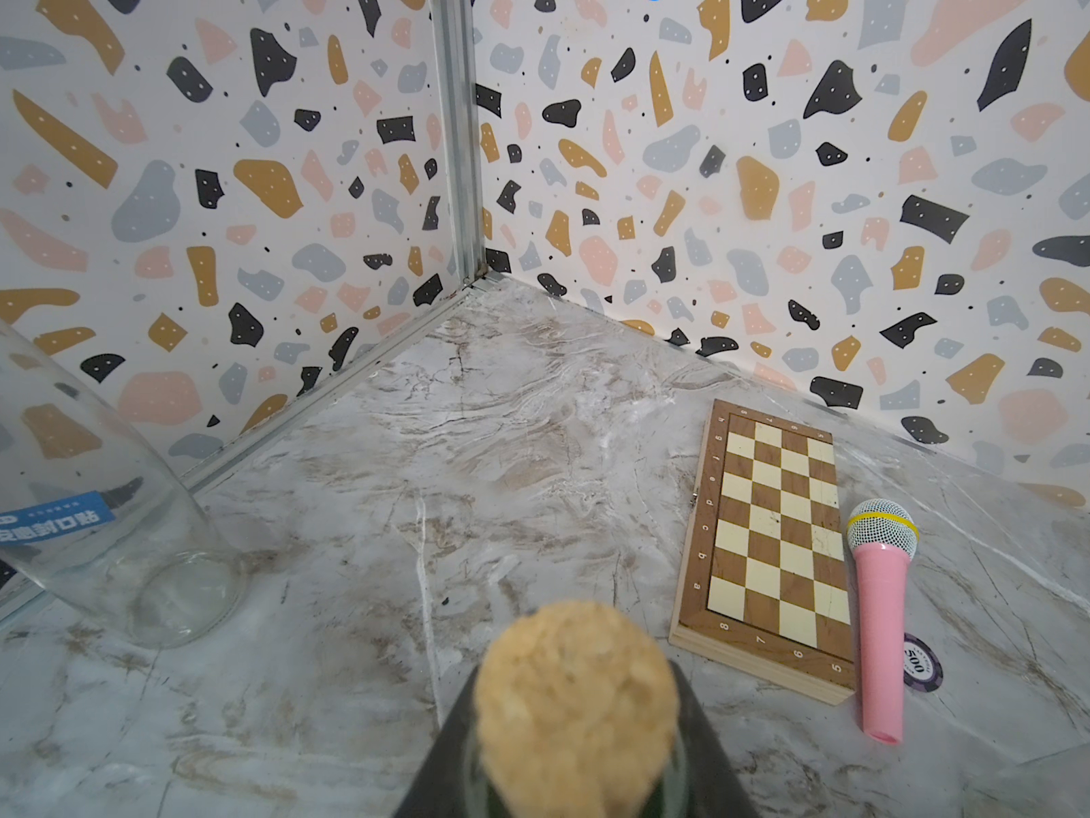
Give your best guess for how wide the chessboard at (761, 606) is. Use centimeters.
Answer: Best guess: 12.5 centimeters.
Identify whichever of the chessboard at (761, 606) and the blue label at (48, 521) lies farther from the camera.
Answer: The chessboard is deeper.
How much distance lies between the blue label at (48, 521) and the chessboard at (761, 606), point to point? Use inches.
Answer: Roughly 15.8 inches in a straight line.
